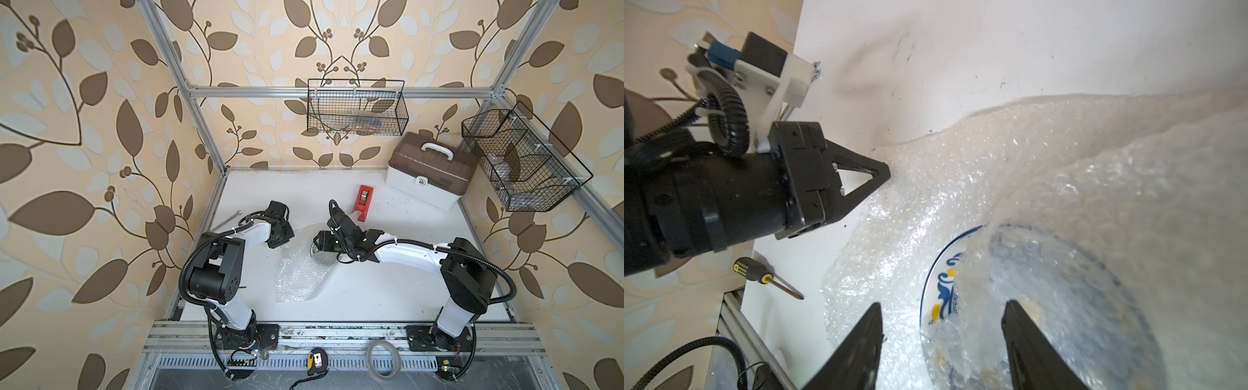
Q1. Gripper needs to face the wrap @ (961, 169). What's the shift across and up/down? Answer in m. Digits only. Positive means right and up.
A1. [+0.020, +0.015]

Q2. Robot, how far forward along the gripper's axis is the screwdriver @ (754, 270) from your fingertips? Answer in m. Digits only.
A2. 0.211

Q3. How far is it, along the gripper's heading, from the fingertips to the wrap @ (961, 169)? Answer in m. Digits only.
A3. 0.128

